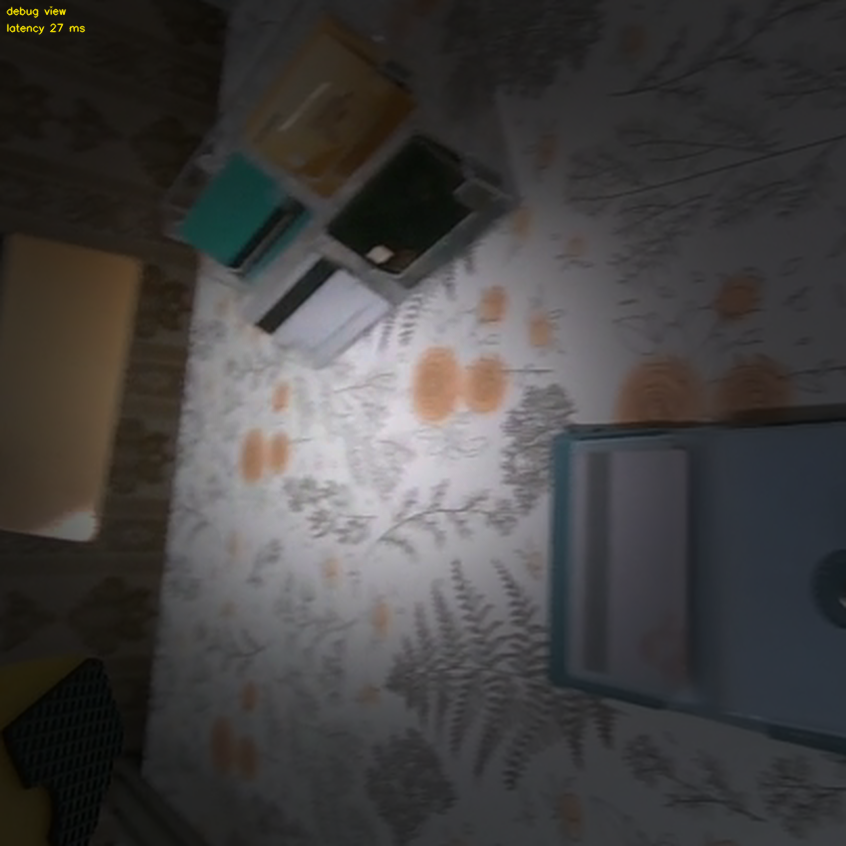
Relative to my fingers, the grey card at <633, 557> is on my right.
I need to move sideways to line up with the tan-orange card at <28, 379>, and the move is 135 millimetres to the left.
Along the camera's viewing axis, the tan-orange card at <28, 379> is 230 millimetres out.
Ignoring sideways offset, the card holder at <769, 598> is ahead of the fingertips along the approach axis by 141 millimetres.
